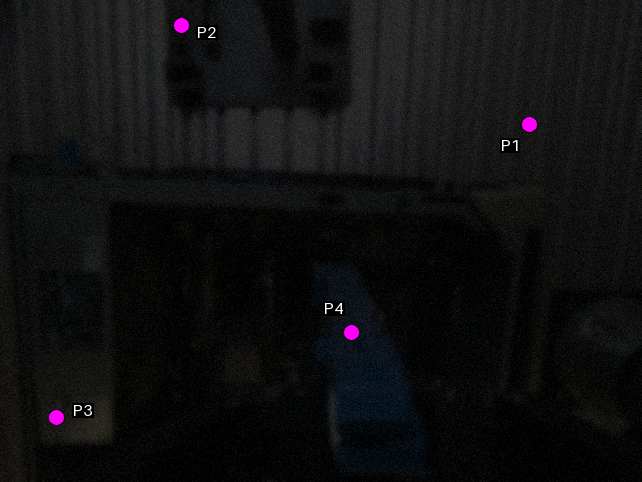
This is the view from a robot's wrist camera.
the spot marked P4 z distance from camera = 15.2cm.
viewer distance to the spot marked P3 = 33.4cm.
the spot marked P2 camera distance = 42.5cm.
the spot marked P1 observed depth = 47.2cm.
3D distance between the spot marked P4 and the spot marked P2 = 41.8cm.
